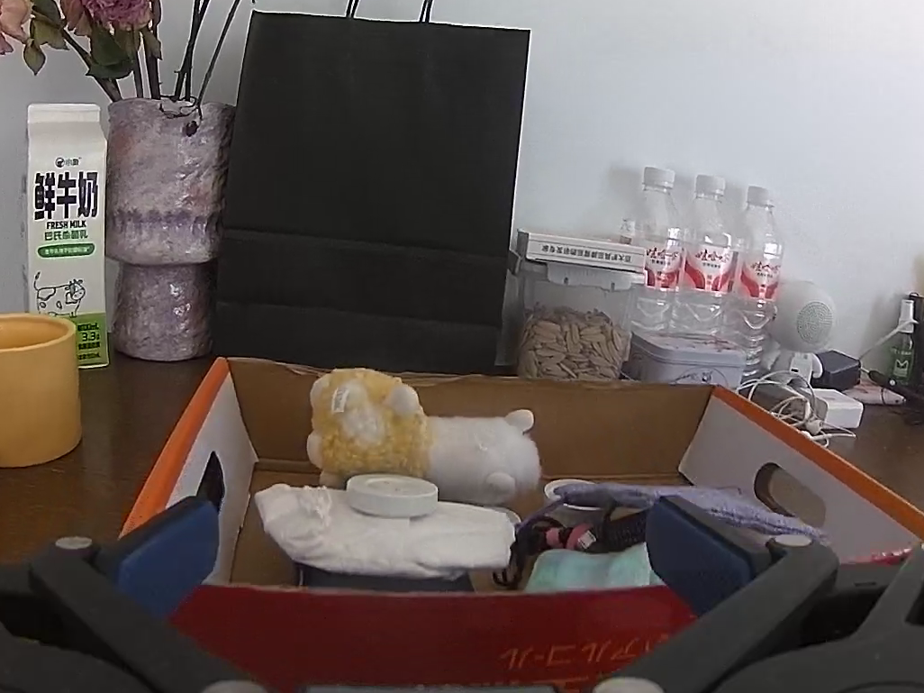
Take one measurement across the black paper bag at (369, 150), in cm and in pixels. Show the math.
Physical size ≈ 24.5 cm
Endpoints: (233, 135), (515, 166)
Apparent size = √((515 - 233)² + (166 - 135)²) = 284 px
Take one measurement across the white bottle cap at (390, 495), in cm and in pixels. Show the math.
Physical size ≈ 3.9 cm
Endpoints: (346, 494), (437, 498)
Apparent size = √((437 - 346)² + (498 - 494)²) = 91 px
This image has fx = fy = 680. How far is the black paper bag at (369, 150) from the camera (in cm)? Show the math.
Depth = focal length × physical size / apparent size = 680 × 24.5 / 284 = 58.7 cm
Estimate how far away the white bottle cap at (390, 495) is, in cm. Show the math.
Depth = focal length × physical size / apparent size = 680 × 3.9 / 91 = 29.1 cm
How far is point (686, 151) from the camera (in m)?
0.673
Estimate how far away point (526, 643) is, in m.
0.190
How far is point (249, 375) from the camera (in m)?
0.384
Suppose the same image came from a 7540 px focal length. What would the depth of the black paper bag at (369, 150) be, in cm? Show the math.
Depth = focal length × physical size / apparent size = 7540 × 24.5 / 284 = 650.5 cm
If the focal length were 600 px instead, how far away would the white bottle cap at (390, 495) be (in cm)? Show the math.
Depth = focal length × physical size / apparent size = 600 × 3.9 / 91 = 25.7 cm
